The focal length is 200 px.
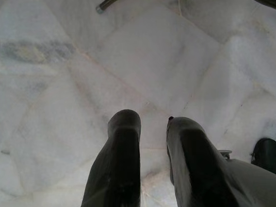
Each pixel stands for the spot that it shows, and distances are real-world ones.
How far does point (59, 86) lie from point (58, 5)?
29.1 cm

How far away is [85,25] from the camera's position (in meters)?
0.666

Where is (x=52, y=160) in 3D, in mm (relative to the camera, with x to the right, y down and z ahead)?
(-291, 193, 655)

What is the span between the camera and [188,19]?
64.4 cm

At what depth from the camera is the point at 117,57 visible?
2.142ft

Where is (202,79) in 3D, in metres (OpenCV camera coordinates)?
(0.210, -0.078, 0.631)

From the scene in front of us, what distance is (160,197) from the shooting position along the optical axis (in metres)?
0.625

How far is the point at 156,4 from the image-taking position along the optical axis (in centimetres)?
65.3

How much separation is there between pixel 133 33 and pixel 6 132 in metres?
0.559

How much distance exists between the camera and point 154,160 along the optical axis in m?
0.630

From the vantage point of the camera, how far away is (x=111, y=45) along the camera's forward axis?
25.84 inches

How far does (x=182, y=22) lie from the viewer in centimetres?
64.4

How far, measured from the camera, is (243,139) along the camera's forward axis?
2.022 feet

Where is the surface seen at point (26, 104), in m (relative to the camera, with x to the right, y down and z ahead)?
(-0.388, 0.004, 0.668)

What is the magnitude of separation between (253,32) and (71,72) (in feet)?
2.026

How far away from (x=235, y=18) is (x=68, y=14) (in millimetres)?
566

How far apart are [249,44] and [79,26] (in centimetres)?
57.1

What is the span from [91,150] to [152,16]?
49.5 cm
